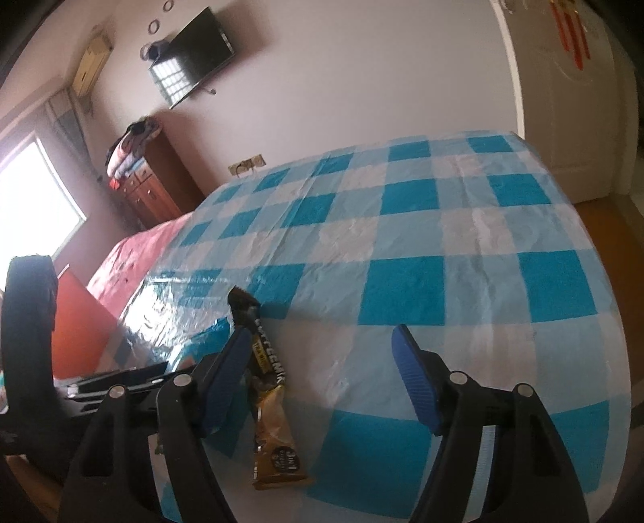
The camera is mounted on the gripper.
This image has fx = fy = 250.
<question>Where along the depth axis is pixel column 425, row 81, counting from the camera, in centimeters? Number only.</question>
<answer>89.7</answer>
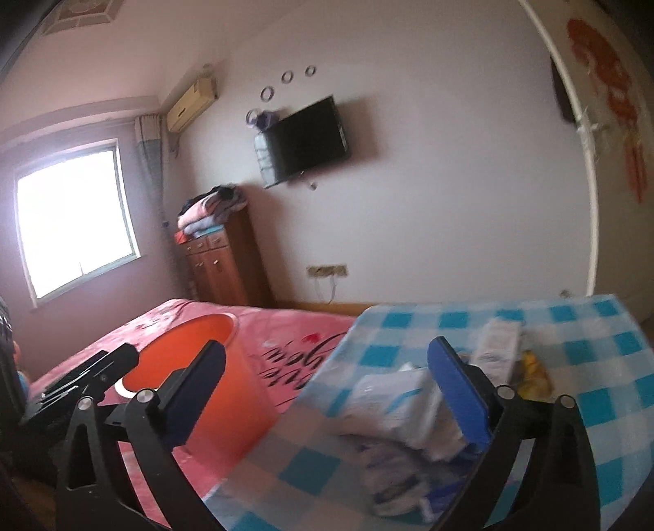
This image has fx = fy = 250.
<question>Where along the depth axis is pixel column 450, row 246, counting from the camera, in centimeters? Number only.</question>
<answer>134.5</answer>
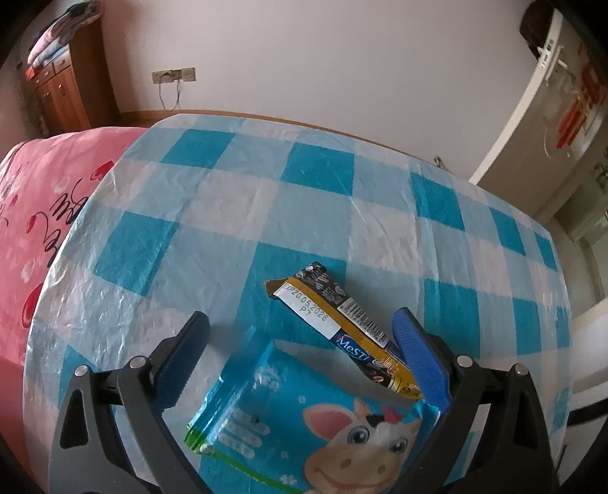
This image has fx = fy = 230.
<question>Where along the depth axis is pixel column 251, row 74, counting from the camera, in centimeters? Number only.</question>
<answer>96.4</answer>
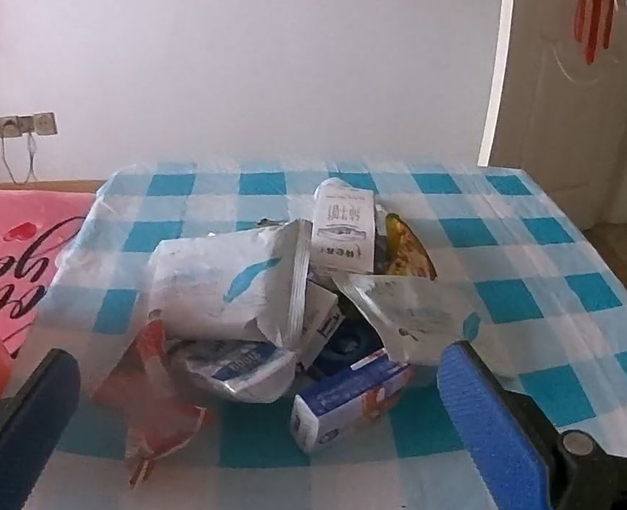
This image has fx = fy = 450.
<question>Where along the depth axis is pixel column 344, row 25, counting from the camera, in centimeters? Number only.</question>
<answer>136.1</answer>
